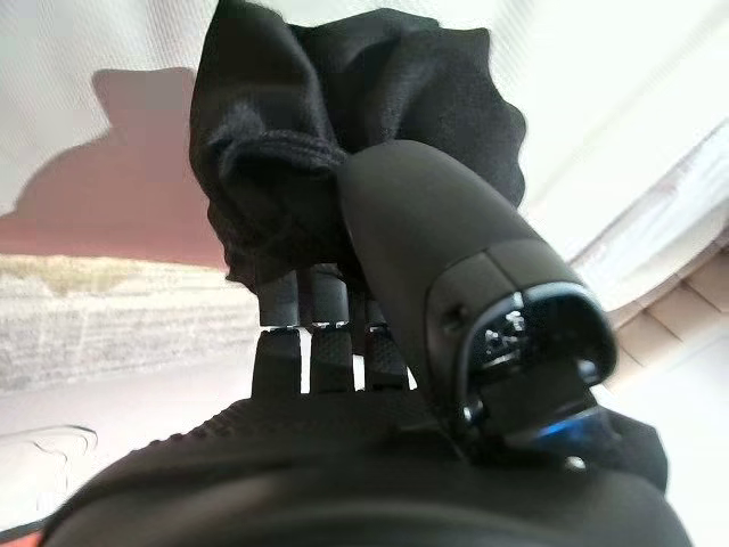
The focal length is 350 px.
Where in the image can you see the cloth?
(343,127)

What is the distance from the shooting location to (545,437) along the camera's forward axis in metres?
0.05
